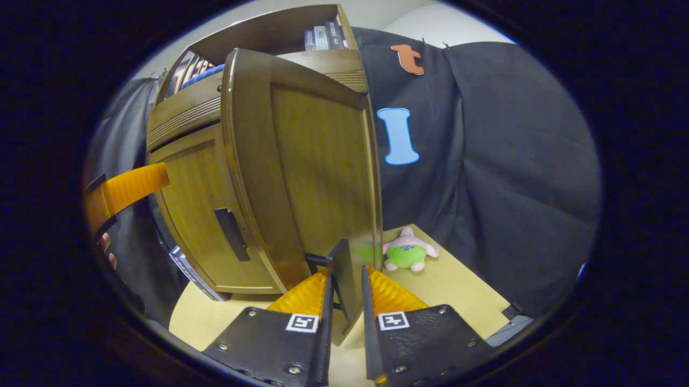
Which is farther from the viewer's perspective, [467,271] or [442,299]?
[467,271]

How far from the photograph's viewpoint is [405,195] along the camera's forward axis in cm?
86.0

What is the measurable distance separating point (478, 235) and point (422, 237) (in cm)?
47.4

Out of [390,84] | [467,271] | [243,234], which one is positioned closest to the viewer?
[243,234]

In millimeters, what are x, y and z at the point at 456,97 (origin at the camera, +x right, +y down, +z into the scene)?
(648, -661, 672)

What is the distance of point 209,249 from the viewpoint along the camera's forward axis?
0.318 meters

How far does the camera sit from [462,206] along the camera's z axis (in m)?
0.937

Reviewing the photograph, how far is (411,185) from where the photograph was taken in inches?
33.17

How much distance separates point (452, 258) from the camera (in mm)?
546

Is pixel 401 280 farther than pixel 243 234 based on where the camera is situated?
Yes

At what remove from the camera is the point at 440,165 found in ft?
2.698

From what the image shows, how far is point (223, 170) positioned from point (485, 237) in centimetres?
124.4

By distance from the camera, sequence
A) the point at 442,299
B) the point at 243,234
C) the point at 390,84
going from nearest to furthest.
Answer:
the point at 243,234
the point at 442,299
the point at 390,84

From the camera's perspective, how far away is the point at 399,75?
2.043 ft

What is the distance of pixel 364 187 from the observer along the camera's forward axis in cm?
32.8

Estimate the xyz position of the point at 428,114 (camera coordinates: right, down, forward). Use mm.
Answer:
(430, -485, 710)

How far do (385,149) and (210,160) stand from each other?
70.3 cm

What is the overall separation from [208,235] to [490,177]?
117.9 centimetres

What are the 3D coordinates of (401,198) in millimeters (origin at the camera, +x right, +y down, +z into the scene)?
(293, 1, 863)

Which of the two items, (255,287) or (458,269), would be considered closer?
(255,287)

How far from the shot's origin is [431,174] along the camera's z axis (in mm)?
835

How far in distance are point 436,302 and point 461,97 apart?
3.725 ft

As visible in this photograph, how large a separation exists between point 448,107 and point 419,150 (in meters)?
0.369
